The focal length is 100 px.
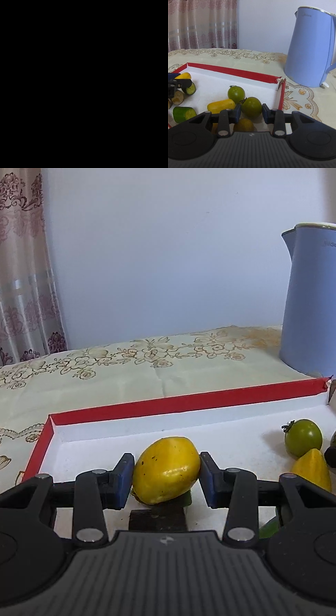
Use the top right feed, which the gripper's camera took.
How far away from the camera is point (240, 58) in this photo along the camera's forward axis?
1.280ft

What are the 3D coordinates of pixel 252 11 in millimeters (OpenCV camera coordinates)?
(4, -826, 869)

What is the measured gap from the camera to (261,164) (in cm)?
3.4

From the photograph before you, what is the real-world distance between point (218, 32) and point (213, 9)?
318 mm

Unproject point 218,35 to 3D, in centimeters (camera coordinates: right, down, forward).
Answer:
(-41.0, -59.6, 104.1)

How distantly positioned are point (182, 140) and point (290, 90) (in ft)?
0.803

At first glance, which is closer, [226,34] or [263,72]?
[263,72]

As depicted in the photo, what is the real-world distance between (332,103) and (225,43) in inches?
49.49

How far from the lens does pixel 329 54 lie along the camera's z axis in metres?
0.192

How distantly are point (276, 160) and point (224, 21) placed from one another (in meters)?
1.288

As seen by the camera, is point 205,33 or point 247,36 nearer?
point 205,33

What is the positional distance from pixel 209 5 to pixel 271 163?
1.215 m

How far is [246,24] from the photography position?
3.310 feet

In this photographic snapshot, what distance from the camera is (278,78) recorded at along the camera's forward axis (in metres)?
0.213

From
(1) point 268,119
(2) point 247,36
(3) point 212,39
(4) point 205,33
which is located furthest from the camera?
(2) point 247,36

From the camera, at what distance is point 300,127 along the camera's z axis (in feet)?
0.192

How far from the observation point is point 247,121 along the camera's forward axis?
0.132 metres

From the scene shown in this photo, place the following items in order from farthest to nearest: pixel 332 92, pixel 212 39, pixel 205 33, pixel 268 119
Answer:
1. pixel 212 39
2. pixel 205 33
3. pixel 332 92
4. pixel 268 119

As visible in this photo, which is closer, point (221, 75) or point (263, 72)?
point (221, 75)

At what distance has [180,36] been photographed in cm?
66.9

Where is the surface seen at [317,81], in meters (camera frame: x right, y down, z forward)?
(0.197, -0.006, 0.242)

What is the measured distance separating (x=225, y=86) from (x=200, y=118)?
0.165 metres

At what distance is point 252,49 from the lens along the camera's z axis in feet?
3.721
